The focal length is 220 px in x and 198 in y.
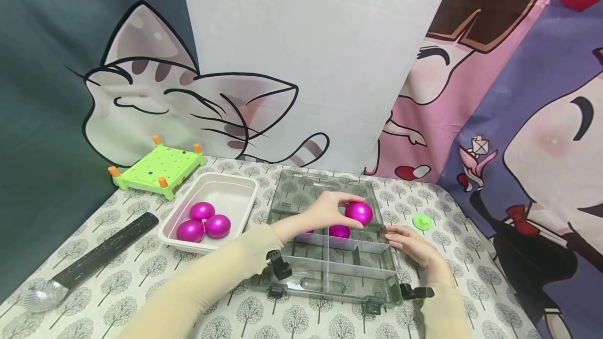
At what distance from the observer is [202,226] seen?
50.2 cm

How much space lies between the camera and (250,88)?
56.6cm

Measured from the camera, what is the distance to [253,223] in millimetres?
574

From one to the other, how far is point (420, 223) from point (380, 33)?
52.9cm

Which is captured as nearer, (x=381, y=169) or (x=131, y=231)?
(x=131, y=231)

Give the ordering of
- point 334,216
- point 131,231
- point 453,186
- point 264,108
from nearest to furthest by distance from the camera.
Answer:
point 334,216, point 131,231, point 264,108, point 453,186

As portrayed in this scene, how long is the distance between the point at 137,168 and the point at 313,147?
49.9 cm

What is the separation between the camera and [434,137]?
0.632 m

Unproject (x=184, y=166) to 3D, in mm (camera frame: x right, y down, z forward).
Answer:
(-340, -13, 628)

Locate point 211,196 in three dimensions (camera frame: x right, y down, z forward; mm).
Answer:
(-267, 85, 641)

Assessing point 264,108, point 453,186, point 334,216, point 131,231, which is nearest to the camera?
point 334,216

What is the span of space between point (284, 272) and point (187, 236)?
0.800ft

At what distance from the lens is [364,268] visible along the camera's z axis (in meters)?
0.500

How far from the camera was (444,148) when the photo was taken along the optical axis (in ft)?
2.148

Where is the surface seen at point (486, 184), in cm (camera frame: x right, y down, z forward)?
(43.8, 3.8, 52.4)

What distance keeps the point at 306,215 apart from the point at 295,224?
2.7cm

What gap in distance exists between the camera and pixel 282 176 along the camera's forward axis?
71.7 cm

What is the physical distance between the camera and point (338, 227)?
54.5 centimetres

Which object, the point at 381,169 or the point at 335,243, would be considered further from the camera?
the point at 381,169

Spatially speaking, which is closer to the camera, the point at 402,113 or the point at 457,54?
the point at 457,54

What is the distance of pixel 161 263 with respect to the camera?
465mm

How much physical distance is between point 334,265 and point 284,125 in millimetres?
433

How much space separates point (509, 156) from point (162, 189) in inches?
31.62
